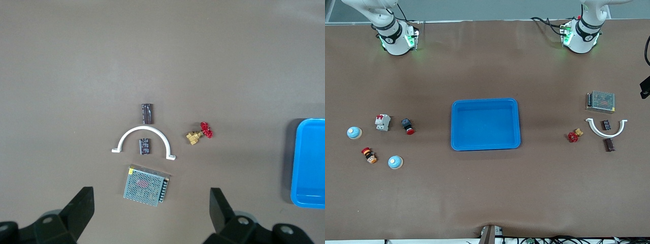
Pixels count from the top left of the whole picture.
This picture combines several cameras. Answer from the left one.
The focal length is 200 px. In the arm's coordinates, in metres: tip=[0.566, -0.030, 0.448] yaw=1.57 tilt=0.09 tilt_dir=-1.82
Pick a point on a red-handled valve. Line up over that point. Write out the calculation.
Red-handled valve: pixel (201, 133)
Where the gripper would land: (173, 134)
Gap right in the picture ≈ 0.086 m
Gap up in the picture ≈ 0.004 m
Picture right, in the arm's axes = (cos(yaw), sin(yaw)) = (cos(1.57), sin(1.57)) = (0.001, 1.000)
Picture up, in the arm's axes = (-sin(yaw), cos(yaw)) = (-1.000, 0.001)
Move = gap right × picture right + gap up × picture up = 0.086 × (0.001, 1.000) + 0.004 × (-1.000, 0.001) = (-0.004, 0.086) m
New position = tip + move = (0.566, -0.030) + (-0.004, 0.086) = (0.562, 0.056) m
Length of the move = √((-0.004)² + 0.086²) = 0.086 m
Already lined up (within 0.02 m)? 0.086 ≥ 0.02, so no
